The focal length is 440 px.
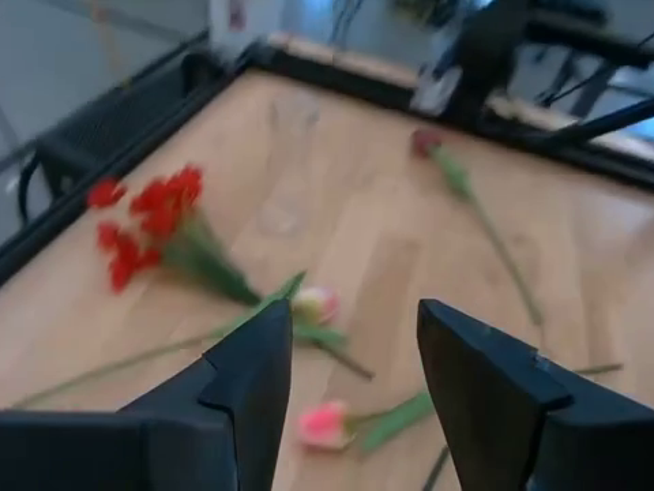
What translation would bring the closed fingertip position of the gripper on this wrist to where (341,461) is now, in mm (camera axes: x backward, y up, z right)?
(-223, -144, 4)

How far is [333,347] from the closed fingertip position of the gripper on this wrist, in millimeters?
300

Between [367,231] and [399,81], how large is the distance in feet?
1.27

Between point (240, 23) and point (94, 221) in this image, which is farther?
point (240, 23)

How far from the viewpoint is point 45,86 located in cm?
221.4

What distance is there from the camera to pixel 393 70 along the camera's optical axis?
2.656 ft

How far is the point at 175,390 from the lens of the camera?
0.06 meters

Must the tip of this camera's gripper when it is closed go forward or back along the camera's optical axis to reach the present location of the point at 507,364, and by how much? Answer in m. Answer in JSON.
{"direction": "back", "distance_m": 0.038}

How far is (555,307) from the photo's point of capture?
0.48 m

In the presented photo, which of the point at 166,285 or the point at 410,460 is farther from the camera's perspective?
the point at 166,285

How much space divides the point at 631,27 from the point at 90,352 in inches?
50.66

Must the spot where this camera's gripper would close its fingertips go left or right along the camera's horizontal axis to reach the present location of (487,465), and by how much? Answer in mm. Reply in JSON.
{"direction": "right", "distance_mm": 20}

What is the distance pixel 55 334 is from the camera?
0.36m

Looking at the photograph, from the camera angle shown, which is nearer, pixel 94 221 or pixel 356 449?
pixel 356 449

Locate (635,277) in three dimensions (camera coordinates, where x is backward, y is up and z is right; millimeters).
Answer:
(-540, -39, 373)

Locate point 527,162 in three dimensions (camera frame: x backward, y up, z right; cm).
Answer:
(-68.7, 12.7, 30.9)

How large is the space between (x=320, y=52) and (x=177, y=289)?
58.1cm

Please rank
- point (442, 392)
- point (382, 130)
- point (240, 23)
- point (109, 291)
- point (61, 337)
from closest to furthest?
point (442, 392), point (61, 337), point (109, 291), point (382, 130), point (240, 23)

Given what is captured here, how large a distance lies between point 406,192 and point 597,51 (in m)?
0.79

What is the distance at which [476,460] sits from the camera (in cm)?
7.8

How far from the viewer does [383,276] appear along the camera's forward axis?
0.47 meters

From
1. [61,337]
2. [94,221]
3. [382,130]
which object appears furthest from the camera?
[382,130]

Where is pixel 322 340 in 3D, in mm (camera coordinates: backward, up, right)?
(-391, -84, -4)

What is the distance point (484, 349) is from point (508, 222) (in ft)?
1.77

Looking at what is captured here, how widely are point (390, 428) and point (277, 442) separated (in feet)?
0.97

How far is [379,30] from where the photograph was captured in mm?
3088

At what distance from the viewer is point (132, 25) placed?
2835 millimetres
